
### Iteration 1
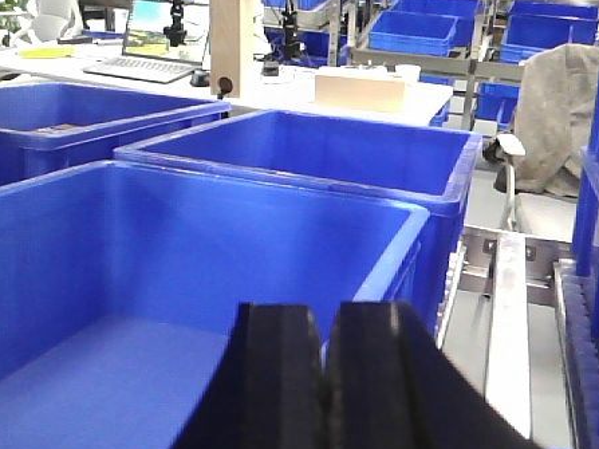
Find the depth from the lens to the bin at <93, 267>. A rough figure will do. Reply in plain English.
The picture puts the bin at <93, 267> at a depth of 24 in.
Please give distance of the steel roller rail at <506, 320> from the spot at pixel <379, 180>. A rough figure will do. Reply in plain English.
The direct distance between the steel roller rail at <506, 320> and the spot at pixel <379, 180> works out to 13 in.
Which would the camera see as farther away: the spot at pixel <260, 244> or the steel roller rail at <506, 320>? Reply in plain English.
When the spot at pixel <260, 244> and the steel roller rail at <506, 320> are compared by camera distance, the farther is the steel roller rail at <506, 320>.
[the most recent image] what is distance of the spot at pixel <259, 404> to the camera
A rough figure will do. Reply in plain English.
Seen from the camera, the spot at pixel <259, 404> lies at a depth of 4 in.

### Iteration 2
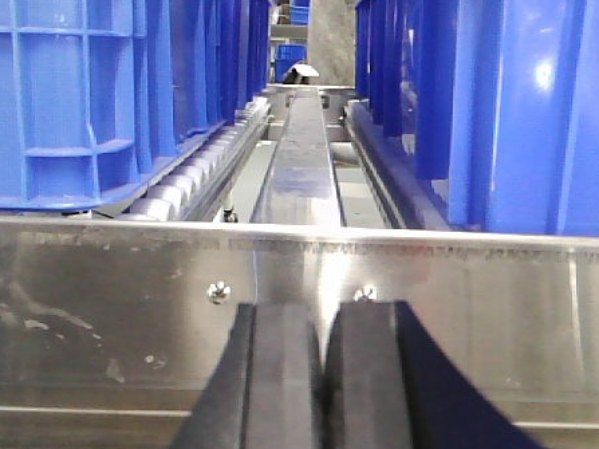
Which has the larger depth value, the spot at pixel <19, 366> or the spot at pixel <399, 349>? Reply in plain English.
Of the spot at pixel <19, 366> and the spot at pixel <399, 349>, the one farther from the camera is the spot at pixel <19, 366>.
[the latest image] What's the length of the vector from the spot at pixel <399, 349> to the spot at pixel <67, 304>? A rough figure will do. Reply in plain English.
The segment joining the spot at pixel <399, 349> and the spot at pixel <67, 304> has a length of 8 in.
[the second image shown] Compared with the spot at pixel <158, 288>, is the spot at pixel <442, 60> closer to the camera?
No.
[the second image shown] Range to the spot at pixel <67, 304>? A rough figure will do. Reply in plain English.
The distance from the camera to the spot at pixel <67, 304> is 10 in.
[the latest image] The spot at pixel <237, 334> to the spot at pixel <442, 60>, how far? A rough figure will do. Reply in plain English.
The distance separating the spot at pixel <237, 334> and the spot at pixel <442, 60> is roughly 10 in.
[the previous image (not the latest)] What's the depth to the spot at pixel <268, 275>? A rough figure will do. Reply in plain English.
The distance between the lens and the spot at pixel <268, 275> is 24 in.
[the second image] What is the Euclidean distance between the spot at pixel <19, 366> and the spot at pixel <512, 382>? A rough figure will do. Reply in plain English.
Straight-line distance, the spot at pixel <19, 366> to the spot at pixel <512, 382>: 7 in.
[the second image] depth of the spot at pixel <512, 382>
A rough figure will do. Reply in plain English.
Looking through the camera, the spot at pixel <512, 382> is about 10 in away.
